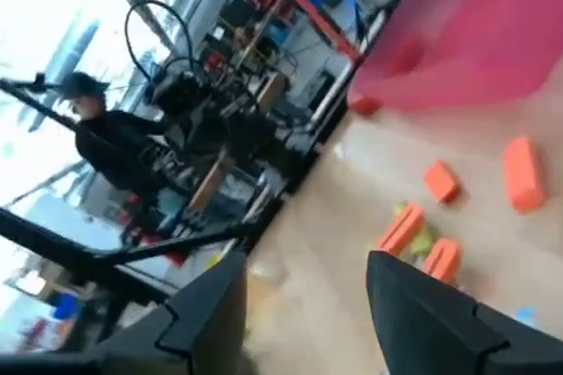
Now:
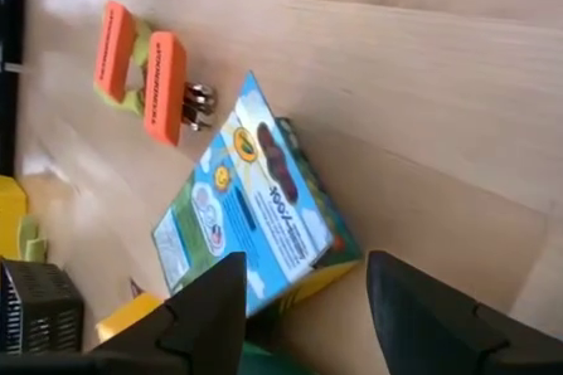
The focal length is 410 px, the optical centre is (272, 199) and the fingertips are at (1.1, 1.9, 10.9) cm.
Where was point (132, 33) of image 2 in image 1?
[417, 229]
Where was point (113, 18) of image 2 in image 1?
[410, 215]
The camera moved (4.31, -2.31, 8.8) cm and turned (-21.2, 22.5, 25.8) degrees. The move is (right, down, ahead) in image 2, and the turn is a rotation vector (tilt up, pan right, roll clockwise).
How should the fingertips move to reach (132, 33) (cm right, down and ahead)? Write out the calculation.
Same point in image 1: (417, 229)
Lens distortion: small
Without the rotation = (417, 229) rotated by (21.2, -22.5, -25.8) degrees = (221, 48)
Disparity in x = 221 - 132 = 89 px
Pixels from centre = 221 - 272 = -51 px
Depth = (focal length * move right - pixels from centre * move ahead) / disparity = (410 * 4.31 - (-51) * 8.8) / 89 = (1767.1 - (-448.8)) / 89 = 2215.9 / 89 = 24.9 cm
Right of the camera: about -8.6 cm
Down from the camera: about -10.2 cm
Offset = (right, down, depth) - fingertips = (-8.6, -10.2, 24.9) - (1.1, 1.9, 10.9) = (-9.7, -12.1, 14.0) cm
Is that point where the fingertips would close? no
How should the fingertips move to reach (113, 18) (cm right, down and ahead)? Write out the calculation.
Same point in image 1: (410, 215)
Lens distortion: small
Without the rotation = (410, 215) rotated by (21.2, -22.5, -25.8) degrees = (209, 36)
Disparity in x = 209 - 113 = 96 px
Pixels from centre = 209 - 272 = -63 px
Depth = (focal length * move right - pixels from centre * move ahead) / disparity = (410 * 4.31 - (-63) * 8.8) / 96 = (1767.1 - (-554.4)) / 96 = 2321.5 / 96 = 24.2 cm
Right of the camera: about -9.5 cm
Down from the camera: about -10.8 cm
Offset = (right, down, depth) - fingertips = (-9.5, -10.8, 24.2) - (1.1, 1.9, 10.9) = (-10.6, -12.7, 13.3) cm
Is that point where the fingertips would close? no
